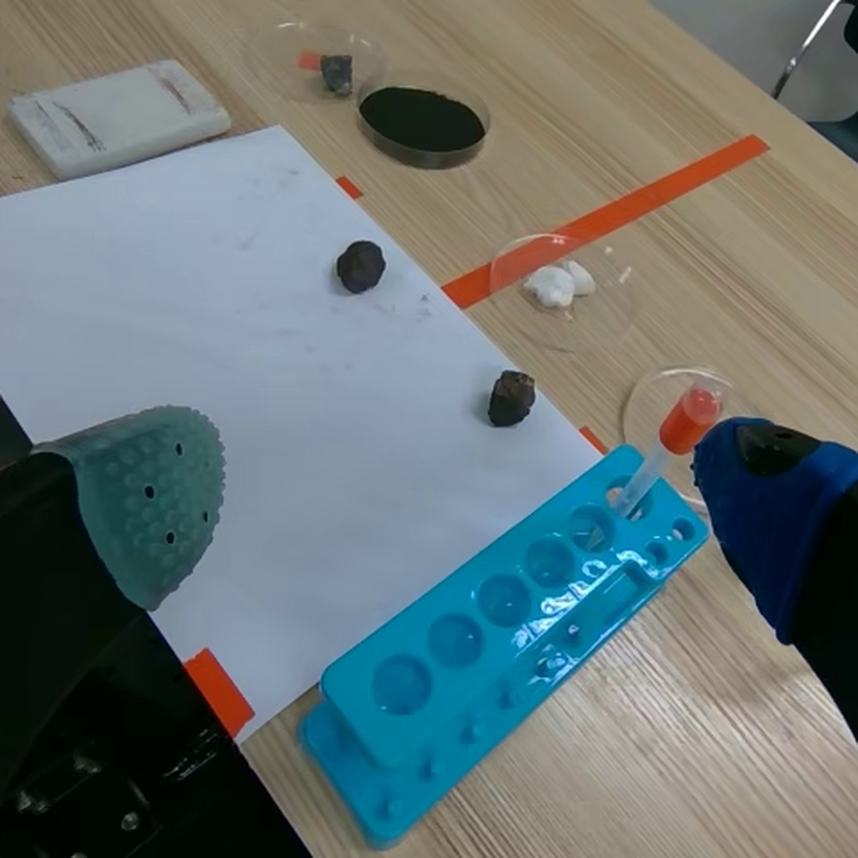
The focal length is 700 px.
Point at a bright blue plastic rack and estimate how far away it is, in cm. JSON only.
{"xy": [422, 698], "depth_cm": 22.2}
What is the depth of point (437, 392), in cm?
36.8
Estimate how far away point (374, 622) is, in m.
0.30
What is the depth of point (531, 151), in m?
0.49
